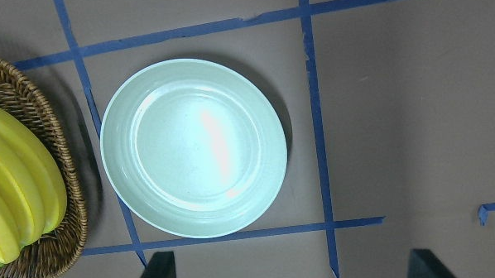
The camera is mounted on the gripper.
Query: In the gripper's own coordinates, how far up or down is the pale mint plate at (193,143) from its approach axis?
Result: 0.008 m up.
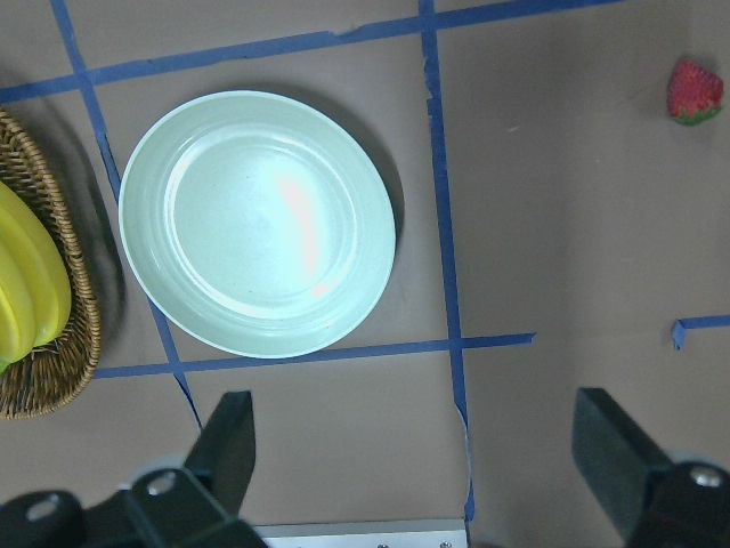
Query: In the gripper's own coordinates, how far up or down is the pale mint plate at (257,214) from its approach axis?
Result: 0.033 m up.
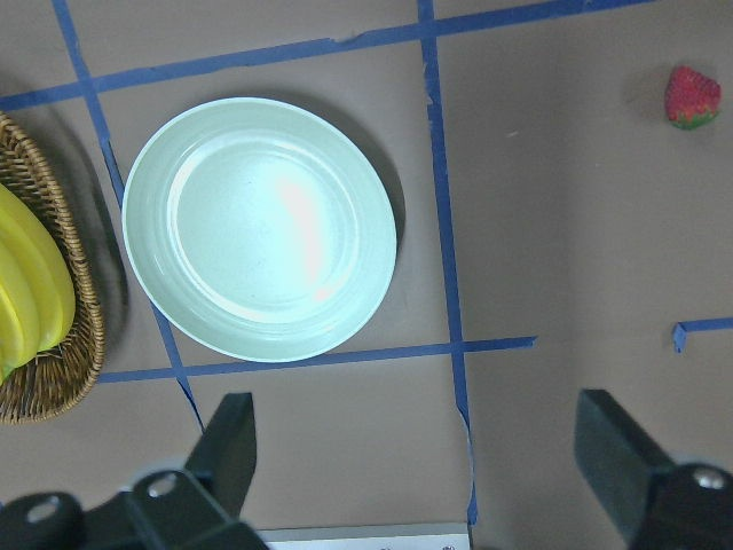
Query: In the gripper's own coordinates, how far up or down is the pale mint plate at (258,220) from its approach axis?
Result: 0.028 m up.
